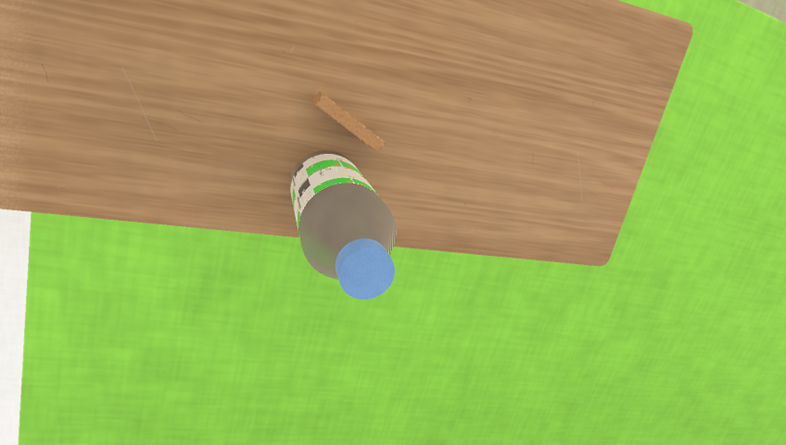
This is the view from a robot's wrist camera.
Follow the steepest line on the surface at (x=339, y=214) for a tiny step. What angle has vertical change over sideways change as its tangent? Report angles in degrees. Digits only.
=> 64
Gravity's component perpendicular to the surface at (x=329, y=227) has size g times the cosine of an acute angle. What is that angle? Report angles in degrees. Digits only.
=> 64
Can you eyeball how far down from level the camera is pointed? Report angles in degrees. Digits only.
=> 65
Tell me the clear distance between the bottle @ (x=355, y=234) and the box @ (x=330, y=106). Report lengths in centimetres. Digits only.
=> 2.0
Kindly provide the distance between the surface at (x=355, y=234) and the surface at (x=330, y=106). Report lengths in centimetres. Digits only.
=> 13.9
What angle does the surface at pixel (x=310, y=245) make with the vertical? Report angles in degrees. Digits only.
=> 26
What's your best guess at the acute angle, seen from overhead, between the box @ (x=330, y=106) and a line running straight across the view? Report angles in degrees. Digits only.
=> 39
